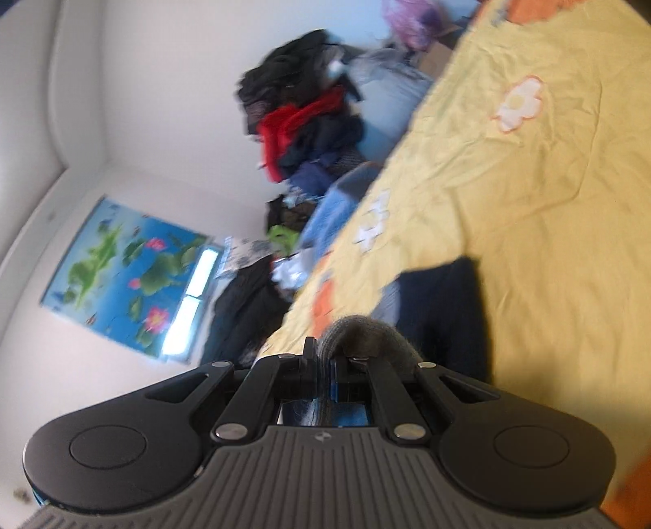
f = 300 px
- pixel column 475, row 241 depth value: 21.9 centimetres.
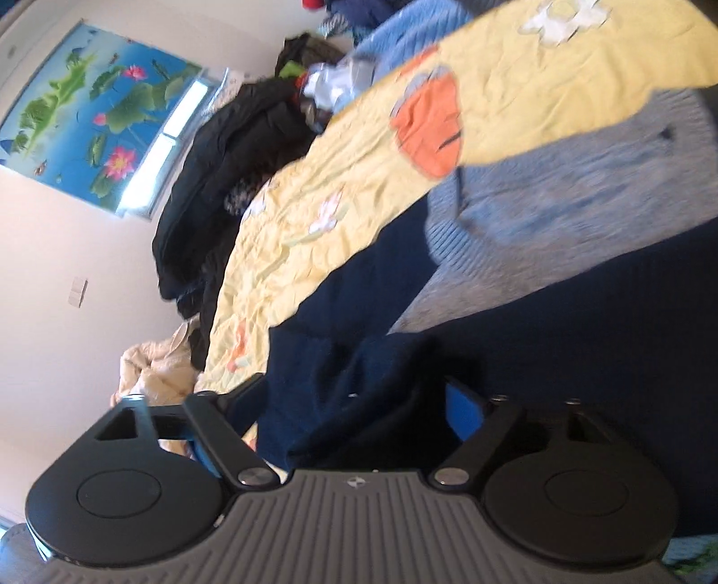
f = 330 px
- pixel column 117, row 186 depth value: 159.6 centimetres.
